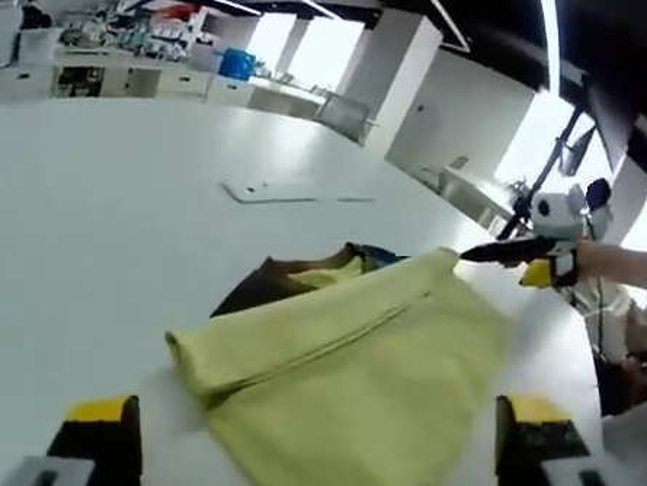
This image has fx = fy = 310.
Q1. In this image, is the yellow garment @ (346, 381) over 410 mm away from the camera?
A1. no

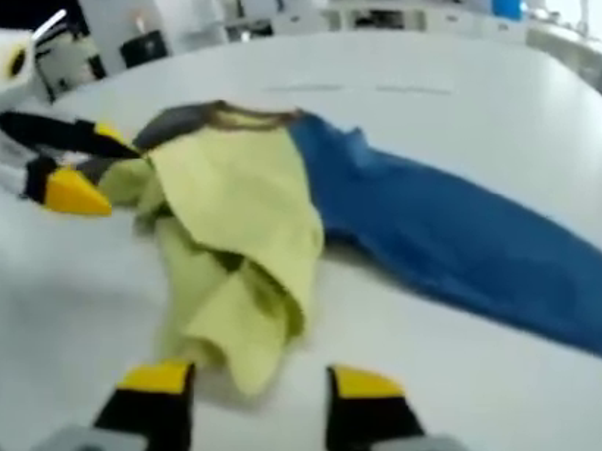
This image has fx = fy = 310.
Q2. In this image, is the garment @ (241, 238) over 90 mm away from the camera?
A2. yes

